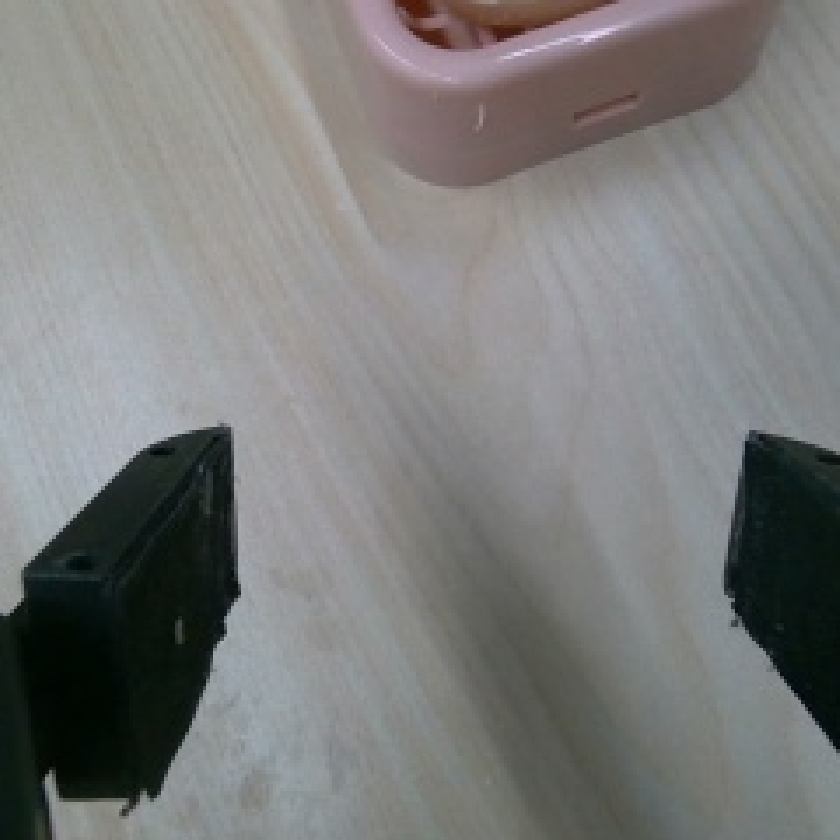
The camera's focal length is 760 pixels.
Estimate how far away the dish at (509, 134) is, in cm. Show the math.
Real span: about 7.7 cm
Edges: (362, 92), (729, 92)
Span in pixels = 729 - 362 = 367 px
Distance from the camera = focal length * real span / span in pixels = 760 * 7.7 / 367 = 15.9 cm
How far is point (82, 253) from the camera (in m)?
0.17
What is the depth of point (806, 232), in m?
0.15
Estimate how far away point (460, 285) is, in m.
0.16
